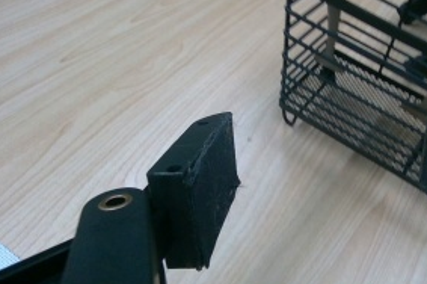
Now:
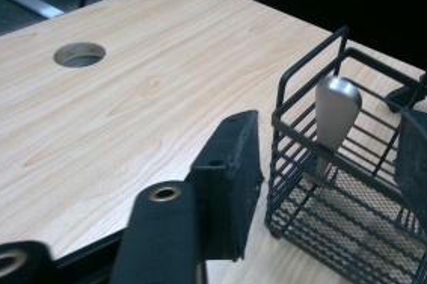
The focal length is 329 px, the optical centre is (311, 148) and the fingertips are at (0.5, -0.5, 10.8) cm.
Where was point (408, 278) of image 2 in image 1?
[416, 155]
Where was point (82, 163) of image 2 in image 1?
[111, 61]
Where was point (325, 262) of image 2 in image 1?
[339, 138]
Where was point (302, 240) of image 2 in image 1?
[317, 122]
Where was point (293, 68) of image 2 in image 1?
out of view
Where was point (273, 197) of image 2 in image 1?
[287, 84]
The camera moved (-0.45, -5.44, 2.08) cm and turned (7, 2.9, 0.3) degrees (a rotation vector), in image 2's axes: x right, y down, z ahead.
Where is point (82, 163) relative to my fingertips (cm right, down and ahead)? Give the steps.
Same point in image 1: (111, 61)
Lens distortion: small
Without the rotation = (111, 61) rotated by (-7, -2.9, -0.3) degrees = (92, 102)
Parallax in y = 102 - 163 = -61 px
Pixels from centre = 102 - 148 = -46 px
Depth = (focal length × move down - pixels from centre × move ahead) / parallax = (329 × (-5.44) - (-46) × 2.08) / (-61) = (-1789.76 - (-95.68)) / (-61) = -1694.08 / (-61) = 27.8 cm
Right of the camera ≈ -19.6 cm
Down from the camera ≈ 1.3 cm
From the fingertips = (right, down, depth) - fingertips = (-19.6, 1.3, 27.8) - (0.5, -0.5, 10.8) = (-20.1, 1.8, 17.0) cm
Is that point where the fingertips would close? no
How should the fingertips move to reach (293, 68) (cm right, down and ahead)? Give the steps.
Same point in image 1: out of view, so can't triangulate
Estimated depth ≈ 15.0 cm
Right of the camera = (x - centre x) × depth / focal length = (293 - 311) × 15.0 / 329 = -0.8 cm
Down from the camera = (y - centre y) × depth / focal length = (68 - 148) × 15.0 / 329 = -3.6 cm
From the fingertips = (right, down, depth) - fingertips = (-0.8, -3.6, 15.0) - (0.5, -0.5, 10.8) = (-1.3, -3.1, 4.2) cm
Is that point where the fingertips would close? no
